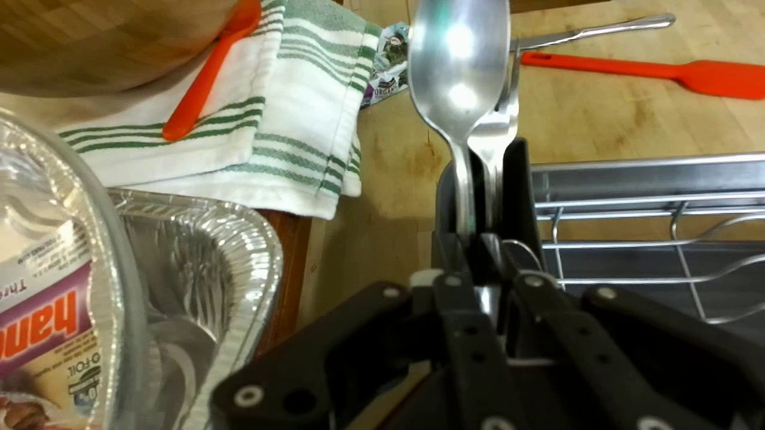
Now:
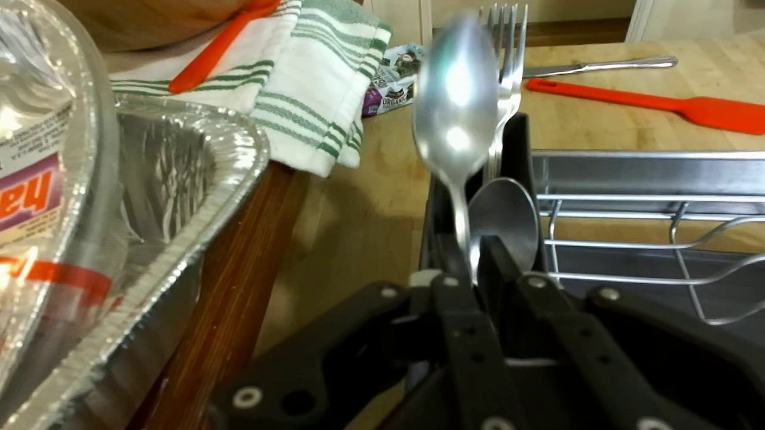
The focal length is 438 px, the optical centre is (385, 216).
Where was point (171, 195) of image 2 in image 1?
[188, 280]
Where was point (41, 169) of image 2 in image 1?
[65, 288]
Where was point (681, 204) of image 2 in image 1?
[681, 203]
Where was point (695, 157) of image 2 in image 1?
[692, 163]
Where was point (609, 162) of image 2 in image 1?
[609, 171]
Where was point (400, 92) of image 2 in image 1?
[392, 81]
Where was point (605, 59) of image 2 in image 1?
[600, 22]
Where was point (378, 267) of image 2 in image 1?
[387, 274]
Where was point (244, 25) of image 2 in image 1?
[228, 49]
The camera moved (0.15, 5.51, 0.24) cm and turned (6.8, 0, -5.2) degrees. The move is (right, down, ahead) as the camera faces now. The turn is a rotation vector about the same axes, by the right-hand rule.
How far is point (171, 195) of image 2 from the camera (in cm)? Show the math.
Same point in image 1: (188, 280)
Lens distortion: small
Corrected for the turn = (188, 280) rotated by (-6.8, 0, 5.2) degrees = (176, 315)
Disparity in y = 315 − 195 = 120 px
Pixels from centre = 315 − 216 = 99 px
Depth = (focal length × move down − pixels from centre × move ahead) / disparity = (438 × 5.51 − 99 × 0.24) / 120 = (2413.38 − 23.76) / 120 = 2389.62 / 120 = 19.9 cm
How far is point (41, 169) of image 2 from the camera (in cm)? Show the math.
Same point in image 1: (65, 288)
Lens distortion: small
Corrected for the turn = (65, 288) rotated by (-6.8, 0, 5.2) degrees = (50, 312)
Disparity in y = 312 − 169 = 143 px
Pixels from centre = 312 − 216 = 96 px
Depth = (focal length × move down − pixels from centre × move ahead) / disparity = (438 × 5.51 − 96 × 0.24) / 143 = (2413.38 − 23.04) / 143 = 2390.34 / 143 = 16.7 cm
